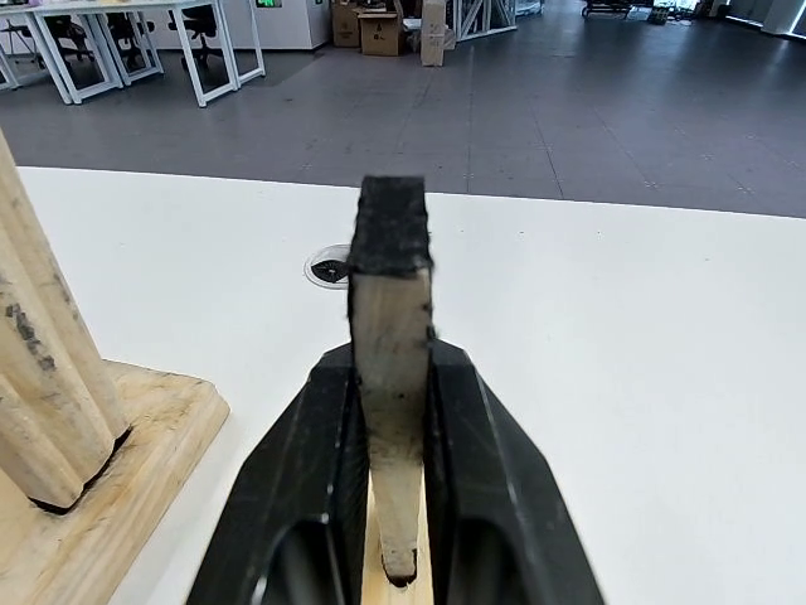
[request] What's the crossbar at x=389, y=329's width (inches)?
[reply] 0.5 in
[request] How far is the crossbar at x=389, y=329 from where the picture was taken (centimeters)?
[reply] 6.4 cm
